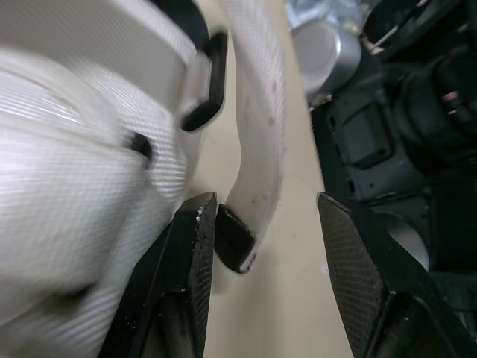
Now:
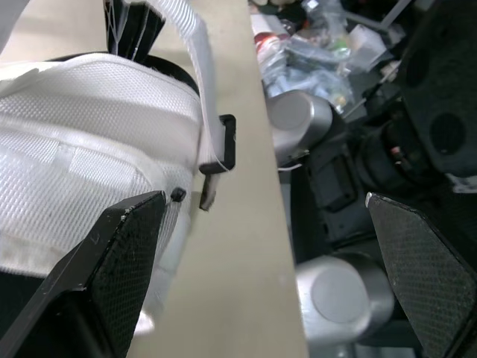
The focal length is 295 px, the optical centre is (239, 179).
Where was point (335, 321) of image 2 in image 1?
hidden
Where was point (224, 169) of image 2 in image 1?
moved
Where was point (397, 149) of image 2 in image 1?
[454, 95]
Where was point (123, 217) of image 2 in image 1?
on the gripper
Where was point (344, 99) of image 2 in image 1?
[357, 29]
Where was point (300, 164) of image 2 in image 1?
[319, 110]
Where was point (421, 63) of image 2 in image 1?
out of view
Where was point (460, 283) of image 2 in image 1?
on the gripper
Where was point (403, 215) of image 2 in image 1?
on the gripper
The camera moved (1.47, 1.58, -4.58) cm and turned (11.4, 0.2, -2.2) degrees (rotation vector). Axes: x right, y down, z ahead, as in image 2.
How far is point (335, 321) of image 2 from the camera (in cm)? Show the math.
Same point in image 1: hidden, so can't triangulate
Depth ≈ 28.7 cm
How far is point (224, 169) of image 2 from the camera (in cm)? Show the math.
Same point in image 1: it moved, so can't triangulate
Depth ≈ 11.3 cm
